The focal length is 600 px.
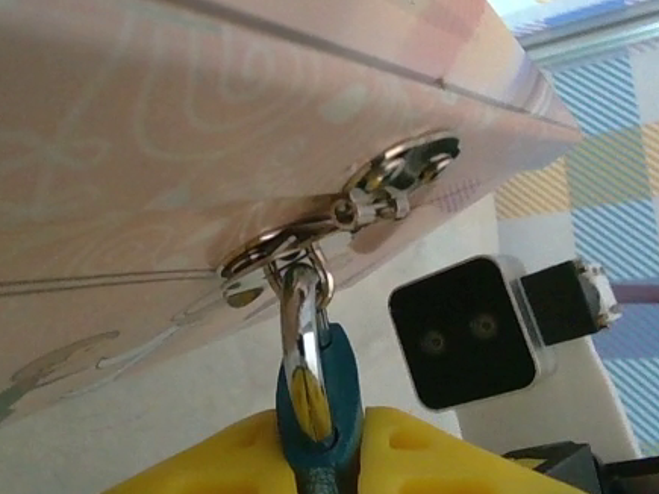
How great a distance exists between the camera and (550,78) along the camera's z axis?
0.742 metres

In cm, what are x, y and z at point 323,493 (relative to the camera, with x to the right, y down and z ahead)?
(-0.1, 3.1, 7.6)

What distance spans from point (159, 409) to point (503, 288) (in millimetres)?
130

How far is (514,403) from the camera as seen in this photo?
18.5cm

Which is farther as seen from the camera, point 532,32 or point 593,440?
point 532,32

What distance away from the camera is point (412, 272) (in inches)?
17.56

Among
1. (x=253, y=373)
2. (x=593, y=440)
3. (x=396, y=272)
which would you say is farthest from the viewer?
(x=396, y=272)

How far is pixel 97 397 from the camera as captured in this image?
0.197 meters

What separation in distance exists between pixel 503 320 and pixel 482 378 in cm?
1.9

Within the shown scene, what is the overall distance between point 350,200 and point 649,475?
124 mm

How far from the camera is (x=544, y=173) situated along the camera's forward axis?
73.0 centimetres

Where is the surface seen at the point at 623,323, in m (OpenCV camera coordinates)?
(0.329, 0.085, 0.667)

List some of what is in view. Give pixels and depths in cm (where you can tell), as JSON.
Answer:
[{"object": "small teal padlock", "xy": [324, 403], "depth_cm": 7.6}, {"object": "pink tin", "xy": [79, 112]}]

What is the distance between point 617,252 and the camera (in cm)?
67.9

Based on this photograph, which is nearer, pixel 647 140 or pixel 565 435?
pixel 565 435

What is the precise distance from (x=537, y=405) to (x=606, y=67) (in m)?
0.649

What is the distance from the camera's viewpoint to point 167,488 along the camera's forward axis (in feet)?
0.227

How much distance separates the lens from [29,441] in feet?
0.574
